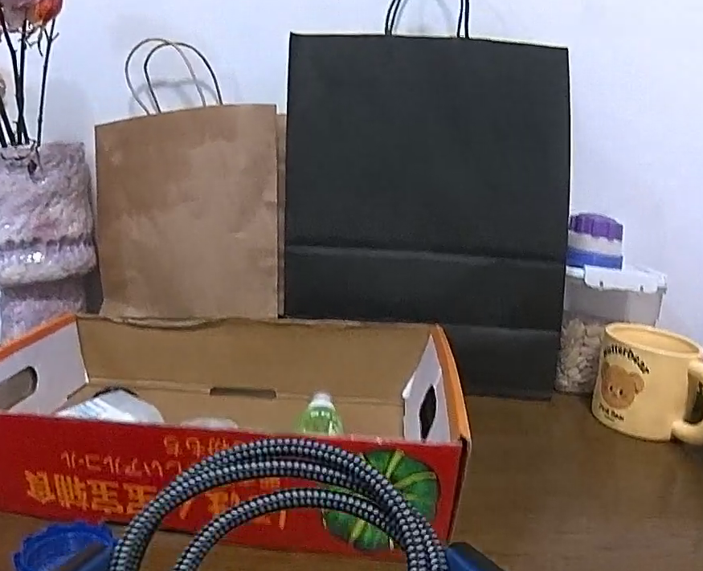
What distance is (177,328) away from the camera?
50.6cm

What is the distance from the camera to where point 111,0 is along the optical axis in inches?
24.05

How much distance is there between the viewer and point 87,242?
599mm

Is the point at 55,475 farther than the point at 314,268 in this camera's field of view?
No

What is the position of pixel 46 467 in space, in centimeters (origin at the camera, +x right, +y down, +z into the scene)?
(-16.8, 9.6, 28.6)

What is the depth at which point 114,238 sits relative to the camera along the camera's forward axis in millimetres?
608

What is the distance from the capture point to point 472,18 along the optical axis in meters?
0.59

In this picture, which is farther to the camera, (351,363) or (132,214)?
(132,214)

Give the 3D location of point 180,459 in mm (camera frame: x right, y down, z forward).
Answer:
(-85, 85, 278)

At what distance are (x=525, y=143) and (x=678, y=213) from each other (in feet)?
0.82

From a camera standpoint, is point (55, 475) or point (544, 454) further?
point (544, 454)

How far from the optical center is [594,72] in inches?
23.43

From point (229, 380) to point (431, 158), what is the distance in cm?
26.4

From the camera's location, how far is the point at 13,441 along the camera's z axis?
0.28 metres

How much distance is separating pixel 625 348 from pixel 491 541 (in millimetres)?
234

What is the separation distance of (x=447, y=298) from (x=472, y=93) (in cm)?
18.6

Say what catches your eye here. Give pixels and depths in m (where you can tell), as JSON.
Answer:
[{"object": "blue cap", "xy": [57, 546]}, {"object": "bear mug", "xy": [650, 394], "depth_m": 0.445}, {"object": "coiled braided cable", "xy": [278, 554]}]

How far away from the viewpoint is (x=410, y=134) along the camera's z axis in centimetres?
51.5
